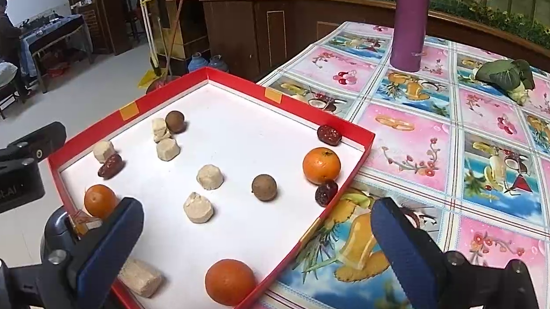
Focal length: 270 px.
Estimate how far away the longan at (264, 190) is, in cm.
23.1
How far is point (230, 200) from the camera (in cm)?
22.7
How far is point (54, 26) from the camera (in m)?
2.504
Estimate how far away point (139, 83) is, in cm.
229.9
